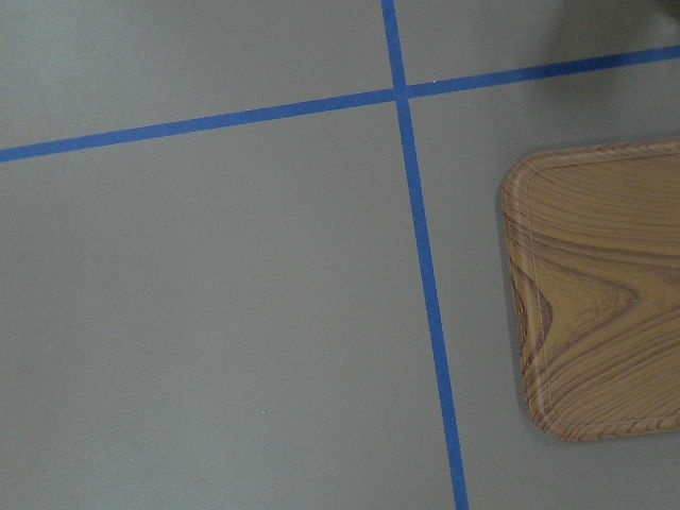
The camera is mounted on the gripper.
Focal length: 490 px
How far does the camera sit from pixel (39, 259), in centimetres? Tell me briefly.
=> The estimated depth of pixel (39, 259) from the camera is 40.0 cm.
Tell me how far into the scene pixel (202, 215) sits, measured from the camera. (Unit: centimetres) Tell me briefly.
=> The estimated depth of pixel (202, 215) from the camera is 39.5 cm.
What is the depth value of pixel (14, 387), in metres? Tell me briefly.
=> Pixel (14, 387) has a depth from the camera of 0.400 m.
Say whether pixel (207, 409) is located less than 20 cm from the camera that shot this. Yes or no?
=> no
